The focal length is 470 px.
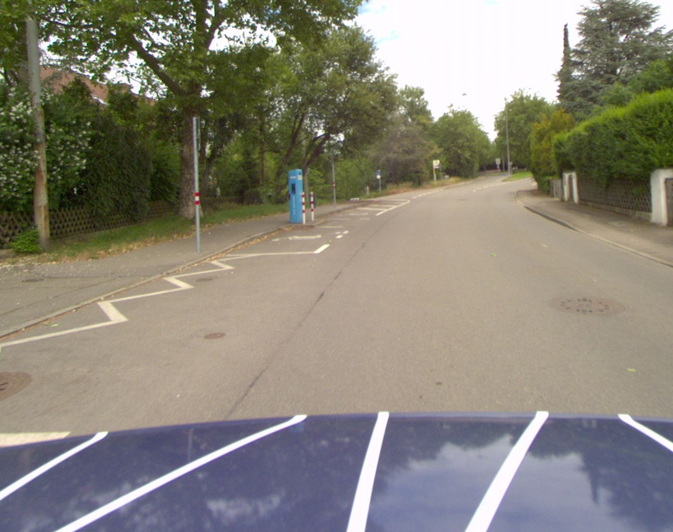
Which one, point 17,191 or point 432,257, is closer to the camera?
point 432,257

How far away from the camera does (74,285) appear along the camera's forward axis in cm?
884

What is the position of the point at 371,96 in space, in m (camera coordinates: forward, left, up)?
(25.53, -2.06, 9.62)

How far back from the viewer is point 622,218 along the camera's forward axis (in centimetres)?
1241

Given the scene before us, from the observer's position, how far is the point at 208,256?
10.7 meters

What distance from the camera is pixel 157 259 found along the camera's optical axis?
10707mm

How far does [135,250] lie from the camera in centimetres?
1144

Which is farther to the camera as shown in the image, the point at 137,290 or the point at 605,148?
the point at 605,148

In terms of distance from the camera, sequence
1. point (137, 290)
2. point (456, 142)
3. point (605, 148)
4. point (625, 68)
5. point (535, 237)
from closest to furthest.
point (137, 290) < point (535, 237) < point (605, 148) < point (625, 68) < point (456, 142)

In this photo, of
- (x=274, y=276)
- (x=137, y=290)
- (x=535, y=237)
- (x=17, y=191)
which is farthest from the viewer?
(x=535, y=237)

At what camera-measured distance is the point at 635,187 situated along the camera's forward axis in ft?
40.2

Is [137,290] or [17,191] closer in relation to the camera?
[137,290]

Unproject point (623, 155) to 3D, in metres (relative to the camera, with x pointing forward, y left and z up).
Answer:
(12.33, -8.25, 3.08)

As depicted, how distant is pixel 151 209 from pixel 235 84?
6.34 meters

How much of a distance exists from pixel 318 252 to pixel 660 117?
9.00m

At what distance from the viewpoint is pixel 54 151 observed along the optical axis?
10.4 metres

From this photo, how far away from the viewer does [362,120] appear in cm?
2618

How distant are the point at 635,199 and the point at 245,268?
36.1 ft

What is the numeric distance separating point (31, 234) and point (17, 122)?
2518mm

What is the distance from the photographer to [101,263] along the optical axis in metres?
10.4

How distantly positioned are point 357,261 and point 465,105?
238 feet

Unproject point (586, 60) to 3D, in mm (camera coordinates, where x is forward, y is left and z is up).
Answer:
(34436, -20604, 16629)

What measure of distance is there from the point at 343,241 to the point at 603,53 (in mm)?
29573
